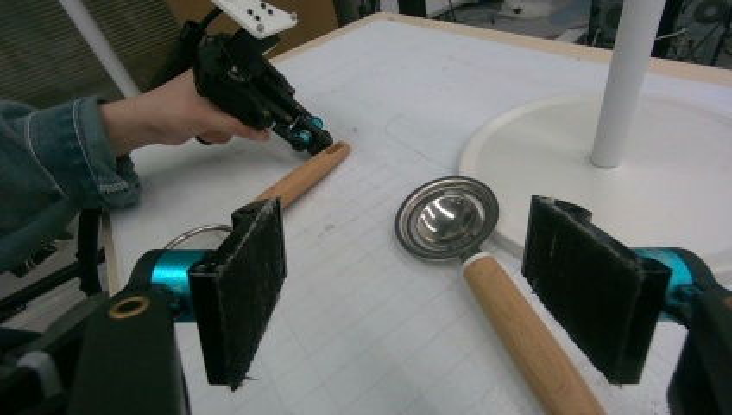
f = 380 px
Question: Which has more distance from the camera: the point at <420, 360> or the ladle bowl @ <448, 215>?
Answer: The ladle bowl @ <448, 215>.

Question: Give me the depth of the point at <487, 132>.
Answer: 33.0 centimetres.

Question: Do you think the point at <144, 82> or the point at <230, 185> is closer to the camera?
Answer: The point at <230, 185>.

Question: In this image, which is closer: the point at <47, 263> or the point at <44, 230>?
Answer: The point at <44, 230>.

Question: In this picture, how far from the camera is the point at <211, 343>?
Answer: 6.9 centimetres.

